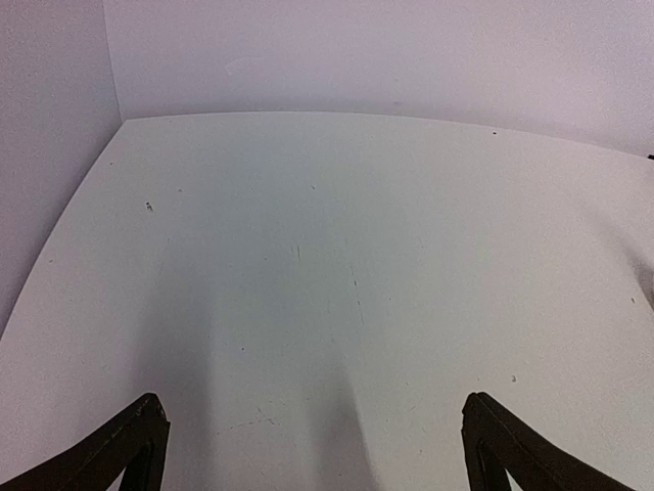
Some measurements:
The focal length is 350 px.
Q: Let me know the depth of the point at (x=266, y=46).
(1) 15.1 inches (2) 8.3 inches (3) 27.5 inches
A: 1
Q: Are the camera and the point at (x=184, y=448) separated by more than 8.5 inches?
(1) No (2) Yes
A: 1
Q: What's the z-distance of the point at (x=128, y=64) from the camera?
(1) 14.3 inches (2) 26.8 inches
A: 1
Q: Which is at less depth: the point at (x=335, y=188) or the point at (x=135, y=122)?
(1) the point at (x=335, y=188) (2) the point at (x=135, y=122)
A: 1
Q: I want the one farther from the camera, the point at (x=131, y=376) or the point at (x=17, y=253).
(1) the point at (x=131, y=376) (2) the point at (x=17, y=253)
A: 2
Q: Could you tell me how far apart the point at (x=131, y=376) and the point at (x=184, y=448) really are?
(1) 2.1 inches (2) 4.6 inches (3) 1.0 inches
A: 1
